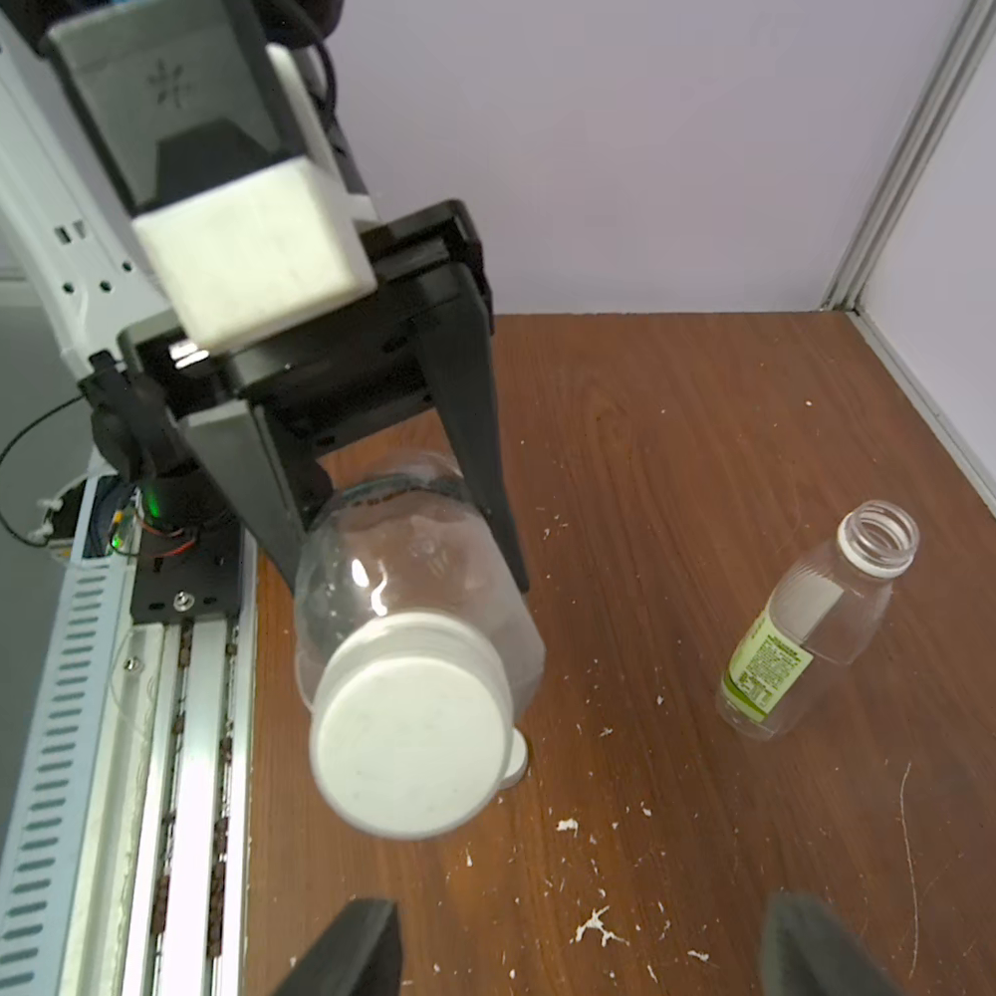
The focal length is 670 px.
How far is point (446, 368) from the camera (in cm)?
19.2
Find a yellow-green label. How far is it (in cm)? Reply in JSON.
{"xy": [770, 661], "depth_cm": 43.3}
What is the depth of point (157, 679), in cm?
46.1
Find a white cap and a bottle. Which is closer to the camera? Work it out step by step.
White cap: at (411, 732), depth ~ 13.2 cm
Bottle: at (816, 624), depth ~ 39.9 cm
Compare the depths: 13.2 < 39.9
Answer: white cap
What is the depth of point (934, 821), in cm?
49.5
